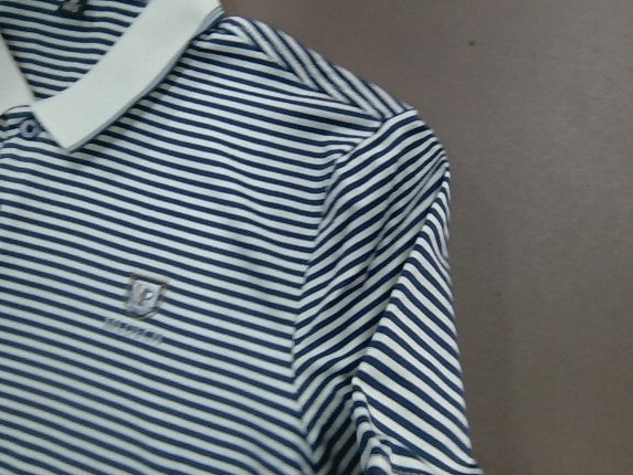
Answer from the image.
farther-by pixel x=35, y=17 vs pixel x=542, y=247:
7.5 centimeters
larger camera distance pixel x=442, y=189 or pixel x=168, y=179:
Pixel x=168, y=179
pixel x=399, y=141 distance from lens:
24.2 centimeters
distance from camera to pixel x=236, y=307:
24.2 centimeters
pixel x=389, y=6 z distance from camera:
27.0 centimeters
